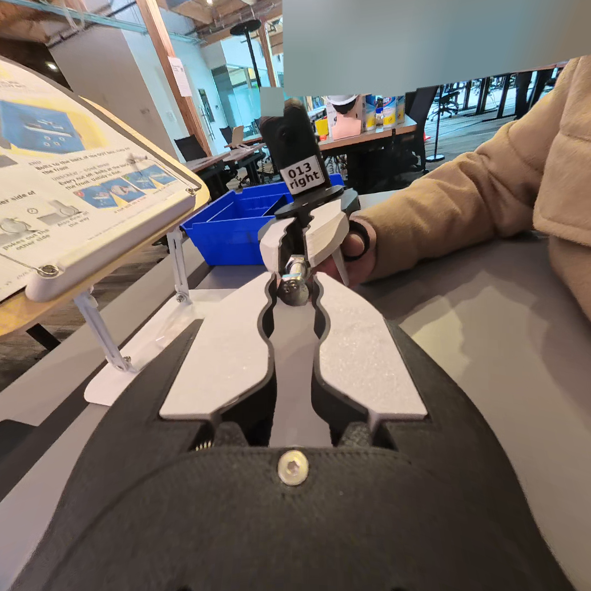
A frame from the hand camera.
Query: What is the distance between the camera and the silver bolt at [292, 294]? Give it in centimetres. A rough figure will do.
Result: 13
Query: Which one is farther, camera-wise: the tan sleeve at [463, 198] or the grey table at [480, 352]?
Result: tan sleeve
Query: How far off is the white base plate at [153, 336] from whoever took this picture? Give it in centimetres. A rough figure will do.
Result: 38
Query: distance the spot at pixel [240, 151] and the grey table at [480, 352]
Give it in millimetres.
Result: 3758
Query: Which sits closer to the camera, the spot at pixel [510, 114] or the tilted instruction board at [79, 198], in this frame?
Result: tilted instruction board at [79, 198]
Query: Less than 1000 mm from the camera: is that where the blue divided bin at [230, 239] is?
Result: Yes
